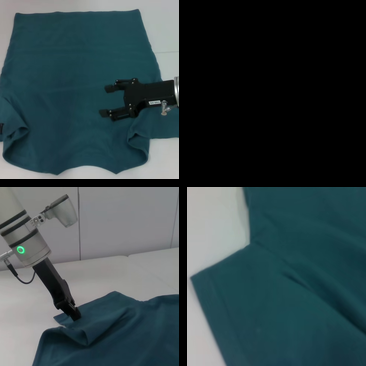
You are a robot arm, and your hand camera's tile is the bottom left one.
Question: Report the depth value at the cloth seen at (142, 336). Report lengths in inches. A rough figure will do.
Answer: 18

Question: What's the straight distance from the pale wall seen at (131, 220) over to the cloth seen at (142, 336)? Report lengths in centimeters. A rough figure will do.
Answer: 51

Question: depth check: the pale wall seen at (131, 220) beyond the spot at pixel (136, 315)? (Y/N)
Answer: Y

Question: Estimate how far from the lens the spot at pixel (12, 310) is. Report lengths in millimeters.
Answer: 543

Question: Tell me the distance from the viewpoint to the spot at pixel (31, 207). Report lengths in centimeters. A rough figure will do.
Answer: 72

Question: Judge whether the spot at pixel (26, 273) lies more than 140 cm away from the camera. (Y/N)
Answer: N

